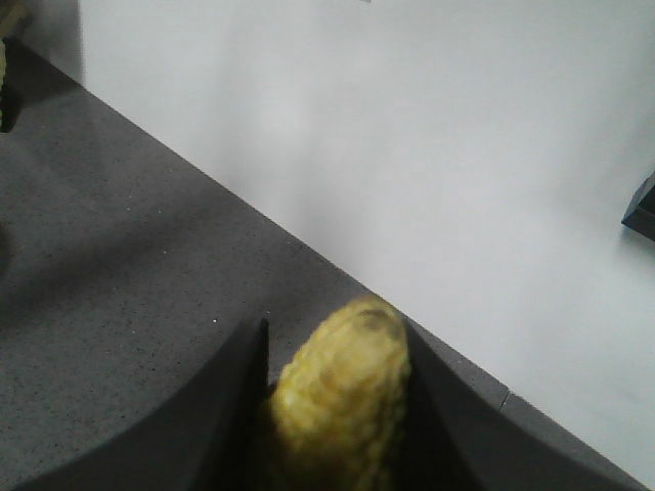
Estimate depth: pixel (x=639, y=108). I need it in cm. Just the number. 40.5
What's the z-distance of pixel (x=405, y=167) from the camera (cm)? Just the number. 56.7
Estimate the camera's range to pixel (x=8, y=177). I need it in cm. Just the number. 71.4
Which one is less deep in the scene, pixel (x=137, y=339) or pixel (x=604, y=150)? pixel (x=604, y=150)
